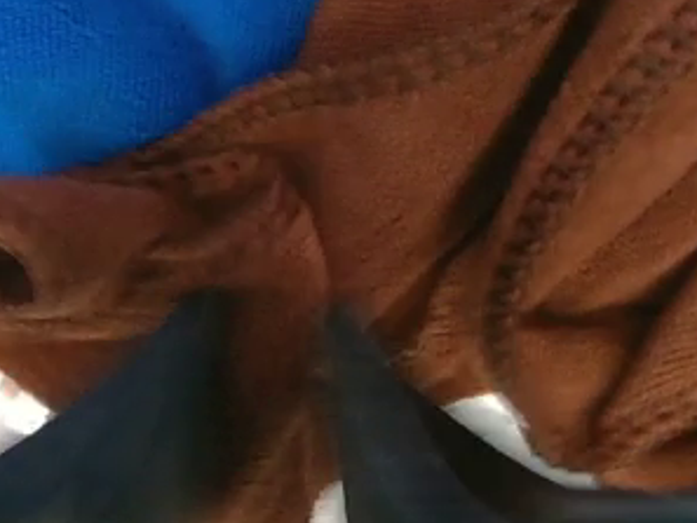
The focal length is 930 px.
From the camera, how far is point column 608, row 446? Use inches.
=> Looks like 6.2 in.
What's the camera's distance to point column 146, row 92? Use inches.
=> Looks like 4.7 in.
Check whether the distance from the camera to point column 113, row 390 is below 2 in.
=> no
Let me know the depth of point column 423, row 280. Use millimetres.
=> Depth: 145 mm.
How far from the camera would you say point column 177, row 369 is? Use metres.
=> I'd estimate 0.110 m.
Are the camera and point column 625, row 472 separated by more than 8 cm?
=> yes
